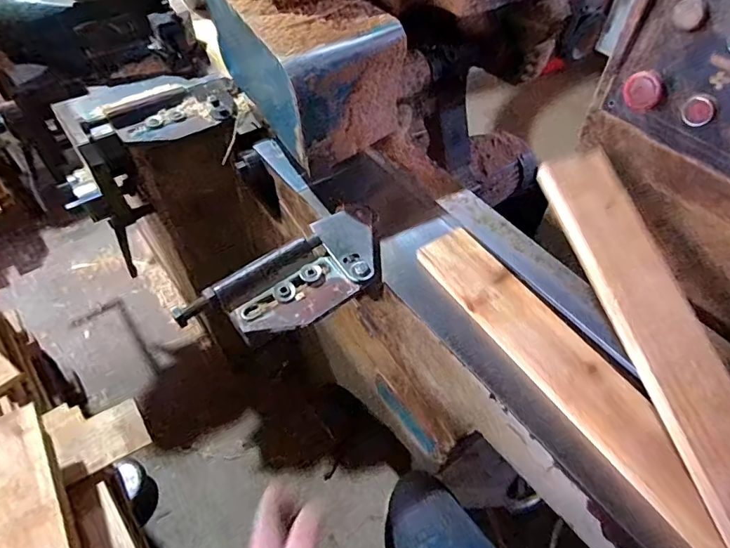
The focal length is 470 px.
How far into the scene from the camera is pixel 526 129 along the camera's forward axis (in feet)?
8.305

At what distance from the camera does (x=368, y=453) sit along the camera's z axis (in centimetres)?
133.1

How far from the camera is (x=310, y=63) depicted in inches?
22.21

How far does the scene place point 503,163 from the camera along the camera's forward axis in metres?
1.253

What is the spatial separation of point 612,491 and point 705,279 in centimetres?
28.2

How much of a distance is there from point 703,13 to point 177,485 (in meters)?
1.442

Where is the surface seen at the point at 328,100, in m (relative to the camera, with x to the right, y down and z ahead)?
(-0.046, -0.226, 0.605)

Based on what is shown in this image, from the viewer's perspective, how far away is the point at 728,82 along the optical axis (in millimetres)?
429

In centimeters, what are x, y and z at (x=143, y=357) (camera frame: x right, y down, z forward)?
(-69.9, 26.4, 156.5)

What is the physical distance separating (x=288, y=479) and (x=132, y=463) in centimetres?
40.1

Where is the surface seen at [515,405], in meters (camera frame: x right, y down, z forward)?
(0.171, 0.147, 0.517)

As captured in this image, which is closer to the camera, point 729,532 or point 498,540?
point 729,532

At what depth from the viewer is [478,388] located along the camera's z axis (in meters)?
0.551

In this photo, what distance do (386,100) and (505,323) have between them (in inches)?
14.26

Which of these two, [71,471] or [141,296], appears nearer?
[71,471]

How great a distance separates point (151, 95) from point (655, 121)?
0.802 m

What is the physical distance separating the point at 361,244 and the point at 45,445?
53.5 cm

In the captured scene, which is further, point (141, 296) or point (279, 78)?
point (141, 296)

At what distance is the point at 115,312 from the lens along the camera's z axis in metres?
1.640

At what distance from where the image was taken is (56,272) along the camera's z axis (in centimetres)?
176.4

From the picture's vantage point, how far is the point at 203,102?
0.833 m

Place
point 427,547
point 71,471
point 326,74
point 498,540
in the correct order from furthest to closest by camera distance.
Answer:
1. point 498,540
2. point 71,471
3. point 427,547
4. point 326,74

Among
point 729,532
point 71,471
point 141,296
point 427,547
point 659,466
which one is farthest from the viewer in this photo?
point 141,296
